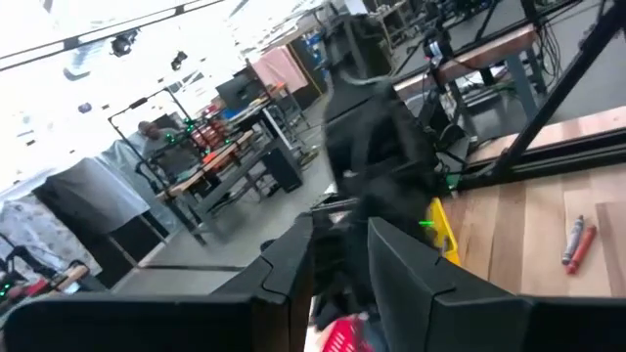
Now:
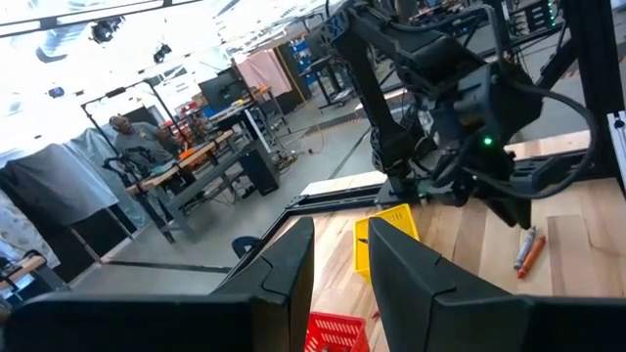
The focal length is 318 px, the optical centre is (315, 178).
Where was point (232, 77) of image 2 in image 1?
[248, 78]
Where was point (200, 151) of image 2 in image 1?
[222, 153]
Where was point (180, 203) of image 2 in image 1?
[208, 206]
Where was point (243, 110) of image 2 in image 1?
[261, 109]
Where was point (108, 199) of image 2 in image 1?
[140, 207]
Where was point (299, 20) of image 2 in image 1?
[310, 12]
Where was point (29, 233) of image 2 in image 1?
[72, 243]
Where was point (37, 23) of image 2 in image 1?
[62, 44]
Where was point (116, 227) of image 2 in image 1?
[150, 233]
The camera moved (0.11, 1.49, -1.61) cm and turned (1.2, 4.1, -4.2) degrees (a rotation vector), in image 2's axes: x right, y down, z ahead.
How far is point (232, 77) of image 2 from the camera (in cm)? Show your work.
Match in image 1: (248, 78)
Lens distortion: small
With the camera's turn undone = (248, 78) rotated by (-1.2, -4.1, 4.2) degrees = (232, 78)
Shift in y = 78 − 77 = 1 px, too small to triangulate
Depth ≈ 471.9 cm
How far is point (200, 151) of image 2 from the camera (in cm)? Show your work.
Match in image 1: (222, 153)
Lens distortion: small
With the camera's turn undone = (222, 153) rotated by (-1.2, -4.1, 4.2) degrees = (199, 151)
Shift in x = 199 − 200 = -1 px, too small to triangulate
Depth ≈ 369.5 cm
